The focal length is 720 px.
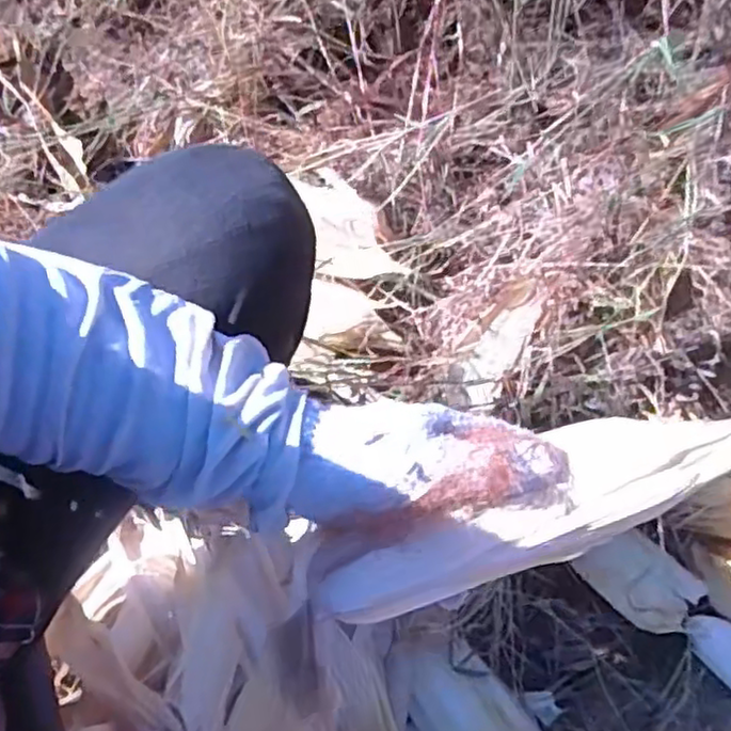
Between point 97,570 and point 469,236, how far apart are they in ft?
1.781

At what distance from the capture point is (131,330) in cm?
35.5

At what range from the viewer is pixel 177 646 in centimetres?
68.0

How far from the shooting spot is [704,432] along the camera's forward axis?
0.393 metres

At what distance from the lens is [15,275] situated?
33.4 centimetres

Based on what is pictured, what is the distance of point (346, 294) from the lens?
810mm

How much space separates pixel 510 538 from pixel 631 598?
0.441 metres

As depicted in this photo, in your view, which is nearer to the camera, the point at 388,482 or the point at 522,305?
the point at 388,482

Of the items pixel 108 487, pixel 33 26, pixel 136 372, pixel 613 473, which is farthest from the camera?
pixel 33 26

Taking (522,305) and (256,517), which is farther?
(522,305)

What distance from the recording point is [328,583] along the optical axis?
0.385 meters

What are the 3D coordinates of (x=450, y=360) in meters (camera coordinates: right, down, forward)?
(0.085, -0.005, 0.774)

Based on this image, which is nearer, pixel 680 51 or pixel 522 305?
pixel 522 305

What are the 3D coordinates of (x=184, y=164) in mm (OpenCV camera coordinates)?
(-104, -113, 404)

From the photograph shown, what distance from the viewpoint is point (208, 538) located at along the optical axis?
723mm

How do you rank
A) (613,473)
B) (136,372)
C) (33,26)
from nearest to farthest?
(136,372), (613,473), (33,26)

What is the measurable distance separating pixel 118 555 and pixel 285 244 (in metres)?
0.480

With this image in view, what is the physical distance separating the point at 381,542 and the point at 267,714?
1.118 ft

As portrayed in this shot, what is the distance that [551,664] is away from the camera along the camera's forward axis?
2.511ft

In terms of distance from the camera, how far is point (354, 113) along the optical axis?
87.3 cm

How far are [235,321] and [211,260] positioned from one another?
0.037 m

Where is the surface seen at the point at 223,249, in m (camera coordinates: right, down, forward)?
(-0.080, -0.064, 0.394)

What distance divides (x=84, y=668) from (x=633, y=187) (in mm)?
781
